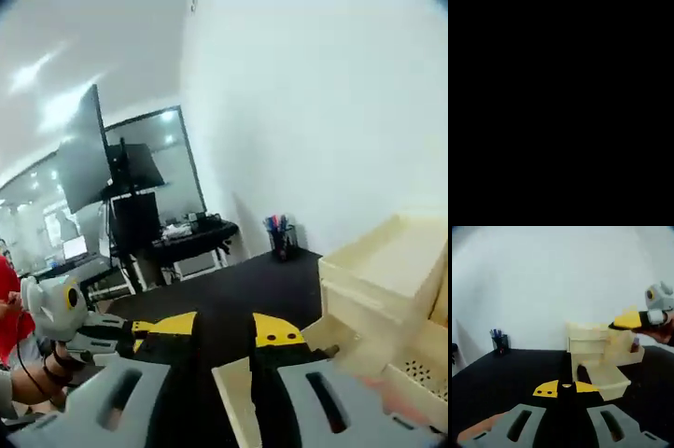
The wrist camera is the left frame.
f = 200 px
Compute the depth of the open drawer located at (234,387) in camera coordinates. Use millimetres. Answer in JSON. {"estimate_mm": 194}
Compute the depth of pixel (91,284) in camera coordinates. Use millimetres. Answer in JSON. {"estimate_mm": 519}
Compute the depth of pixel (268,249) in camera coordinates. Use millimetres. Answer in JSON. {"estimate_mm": 948}
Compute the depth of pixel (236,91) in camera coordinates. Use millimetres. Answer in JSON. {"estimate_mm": 719}
